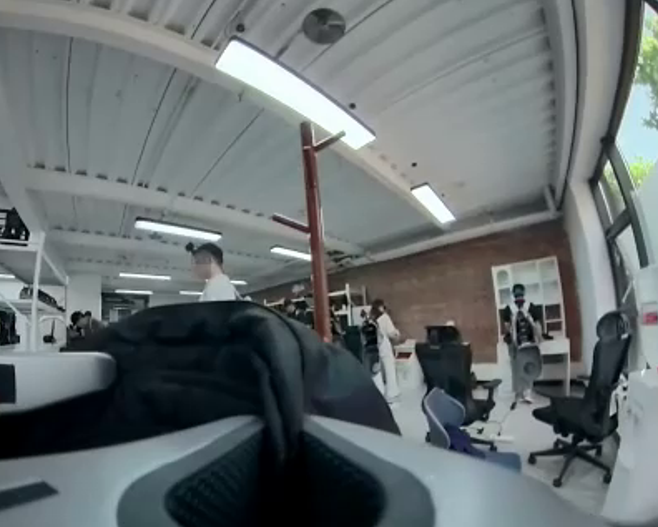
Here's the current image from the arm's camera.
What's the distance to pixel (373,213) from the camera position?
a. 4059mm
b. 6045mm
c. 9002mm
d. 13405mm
a
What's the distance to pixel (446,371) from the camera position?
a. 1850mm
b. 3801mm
a
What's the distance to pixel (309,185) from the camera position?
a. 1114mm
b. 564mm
b
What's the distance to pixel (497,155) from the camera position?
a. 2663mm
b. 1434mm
a
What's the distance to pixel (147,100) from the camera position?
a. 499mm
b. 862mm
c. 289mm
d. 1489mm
d
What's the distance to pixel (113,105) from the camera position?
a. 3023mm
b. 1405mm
b
